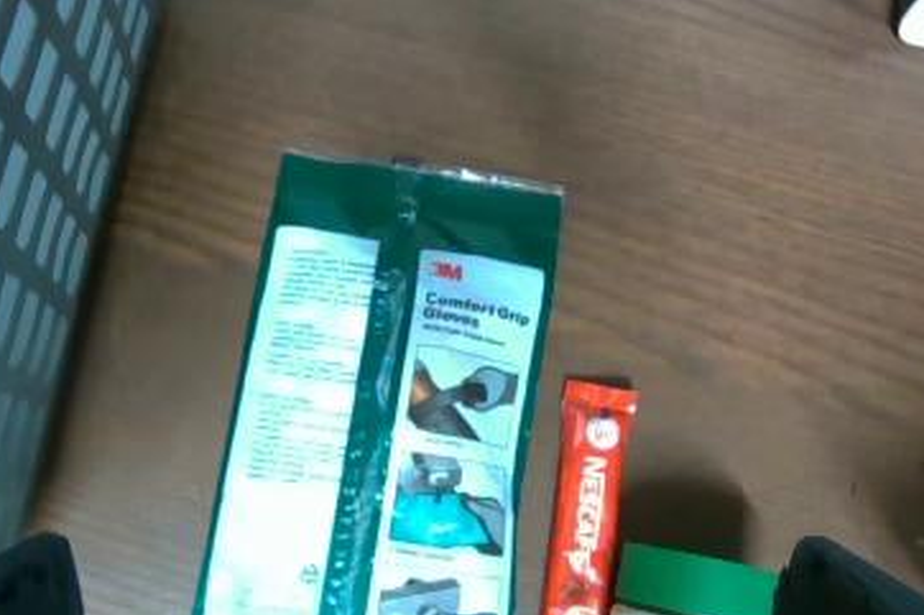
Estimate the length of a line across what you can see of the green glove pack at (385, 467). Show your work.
True size ≈ 13.2 cm
Edges: (225, 448), (521, 483)
Size in the image = √((521 - 225)² + (483 - 448)²) = 298 px
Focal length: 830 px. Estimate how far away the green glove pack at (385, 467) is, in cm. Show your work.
Depth = focal length · true size / size in the image = 830 · 13.2 / 298 = 36.8 cm
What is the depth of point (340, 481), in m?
0.36
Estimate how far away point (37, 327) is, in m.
0.30
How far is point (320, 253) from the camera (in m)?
0.39
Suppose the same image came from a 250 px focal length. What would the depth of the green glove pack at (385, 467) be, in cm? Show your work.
Depth = focal length · true size / size in the image = 250 · 13.2 / 298 = 11.1 cm
